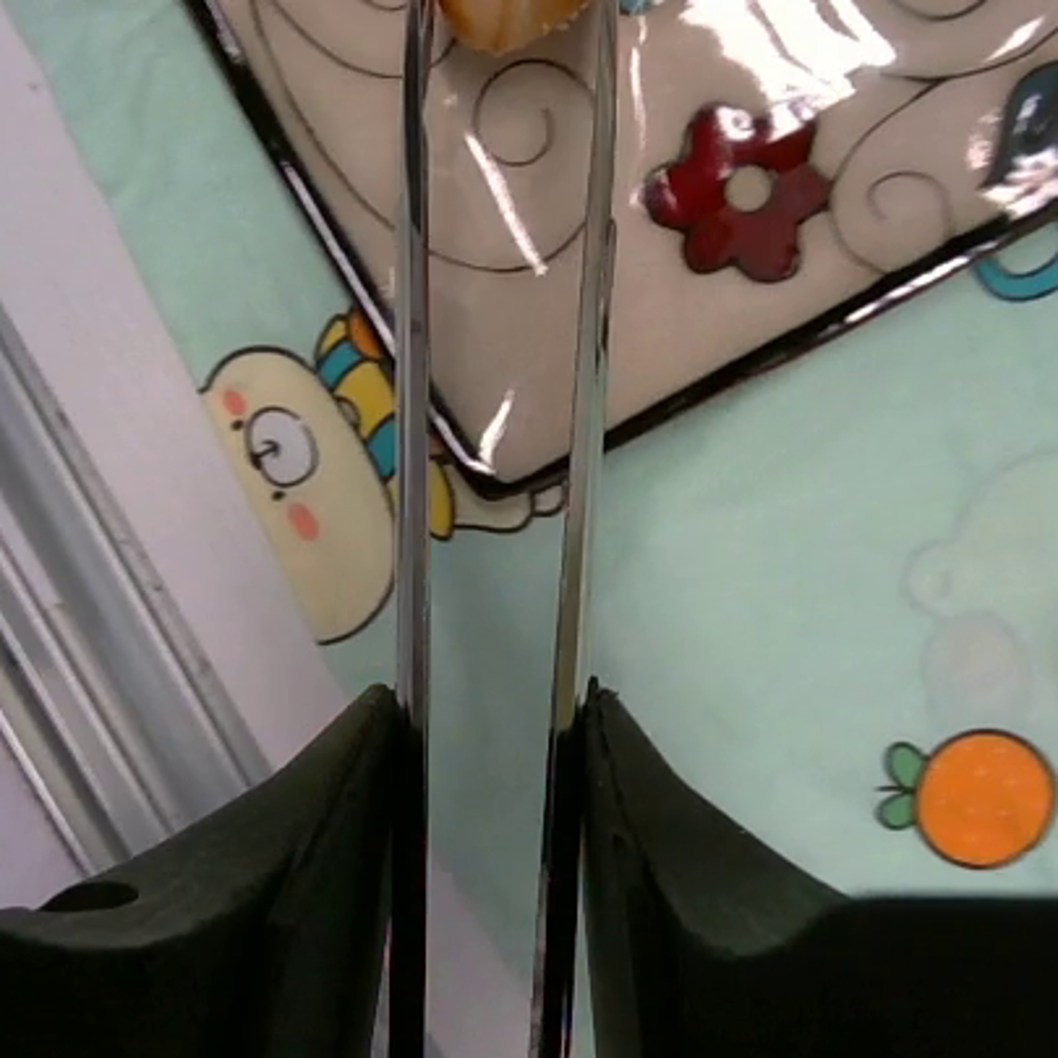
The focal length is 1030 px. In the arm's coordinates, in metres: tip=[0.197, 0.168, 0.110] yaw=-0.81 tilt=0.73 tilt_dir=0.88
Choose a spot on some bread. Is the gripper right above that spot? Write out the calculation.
Bread: pixel (502, 3)
Where the gripper would land: (551, 600)
Gap right in the image ≈ -0.006 m
Gap up in the image ≈ 0.114 m
Image right, in the arm's axes = (cos(yaw), sin(yaw)) = (cos(-0.81), sin(-0.81)) = (0.689, -0.724)
Image up, in the arm's axes = (-sin(yaw), cos(yaw)) = (0.724, 0.689)
Move = gap right × image right + gap up × image up = -0.006 × (0.689, -0.724) + 0.114 × (0.724, 0.689) = (0.078, 0.083) m
Target = tip + move = (0.197, 0.168) + (0.078, 0.083) = (0.275, 0.251) m
Length of the move = √(0.078² + 0.083²) = 0.114 m
Lined up (within 0.02 m)? 0.114 ≥ 0.02, so no
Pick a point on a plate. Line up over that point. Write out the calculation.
Plate: pixel (845, 121)
Where the gripper would land: (551, 600)
Gap right in the image ≈ 0.059 m
Gap up in the image ≈ 0.103 m
Image right, in the arm's axes = (cos(yaw), sin(yaw)) = (cos(-0.81), sin(-0.81)) = (0.689, -0.724)
Image up, in the arm's axes = (-sin(yaw), cos(yaw)) = (0.724, 0.689)
Move = gap right × image right + gap up × image up = 0.059 × (0.689, -0.724) + 0.103 × (0.724, 0.689) = (0.115, 0.028) m
Target = tip + move = (0.197, 0.168) + (0.115, 0.028) = (0.312, 0.196) m
Length of the move = √(0.115² + 0.028²) = 0.118 m
Lined up already (within 0.02 m)? 0.118 ≥ 0.02, so no
